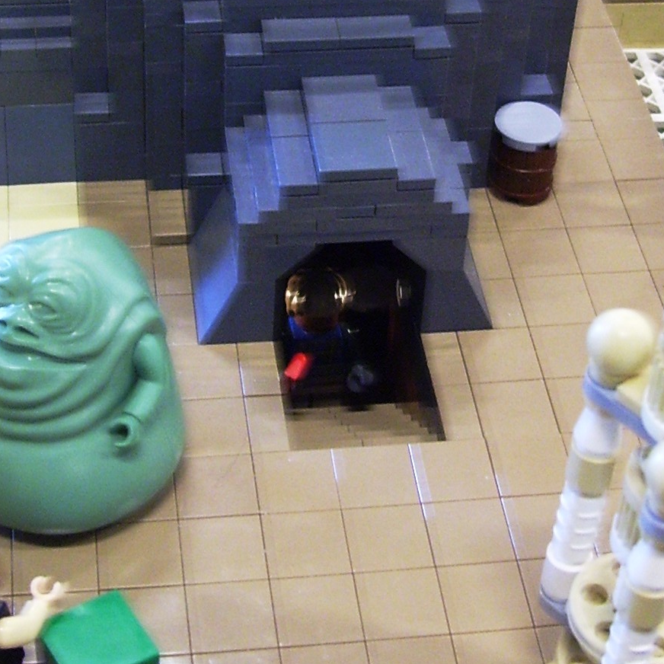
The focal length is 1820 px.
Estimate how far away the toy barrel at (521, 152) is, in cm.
44.6
